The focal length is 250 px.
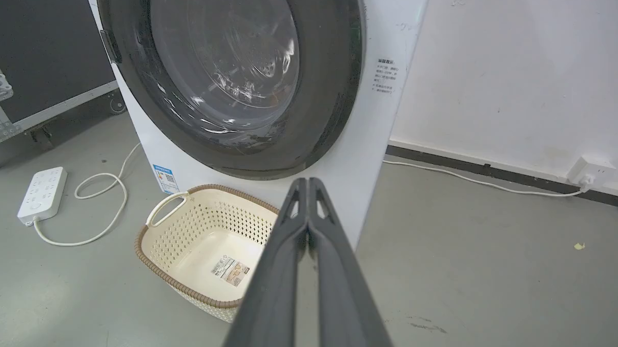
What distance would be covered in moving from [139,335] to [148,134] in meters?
0.462

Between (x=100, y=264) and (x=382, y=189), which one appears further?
(x=382, y=189)

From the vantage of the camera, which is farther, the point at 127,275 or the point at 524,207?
the point at 524,207

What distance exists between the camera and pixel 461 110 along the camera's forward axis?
2.875 ft

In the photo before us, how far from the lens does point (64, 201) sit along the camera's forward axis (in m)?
0.773

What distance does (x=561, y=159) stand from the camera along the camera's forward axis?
861 mm

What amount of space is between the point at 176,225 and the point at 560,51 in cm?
115.0

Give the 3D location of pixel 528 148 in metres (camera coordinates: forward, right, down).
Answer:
(0.874, 0.765, -0.089)

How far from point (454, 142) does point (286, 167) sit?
76.1 centimetres

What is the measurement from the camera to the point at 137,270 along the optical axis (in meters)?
0.607

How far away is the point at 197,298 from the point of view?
1.389ft

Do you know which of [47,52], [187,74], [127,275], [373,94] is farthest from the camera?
[47,52]

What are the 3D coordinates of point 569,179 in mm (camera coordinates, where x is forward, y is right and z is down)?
(878, 923, 23)

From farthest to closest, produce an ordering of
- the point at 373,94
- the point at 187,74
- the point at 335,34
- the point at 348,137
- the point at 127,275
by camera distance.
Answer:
the point at 127,275
the point at 187,74
the point at 348,137
the point at 373,94
the point at 335,34

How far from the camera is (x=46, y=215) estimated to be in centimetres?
71.3

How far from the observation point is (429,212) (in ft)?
2.700

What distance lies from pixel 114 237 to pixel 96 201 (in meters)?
0.195

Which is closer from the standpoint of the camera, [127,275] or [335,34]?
[335,34]

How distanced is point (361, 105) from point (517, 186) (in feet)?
2.910

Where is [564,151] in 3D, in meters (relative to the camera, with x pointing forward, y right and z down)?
(0.843, 0.870, -0.076)

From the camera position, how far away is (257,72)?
46.8 centimetres

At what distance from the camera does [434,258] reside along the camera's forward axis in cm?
68.9

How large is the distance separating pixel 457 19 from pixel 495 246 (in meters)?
0.674
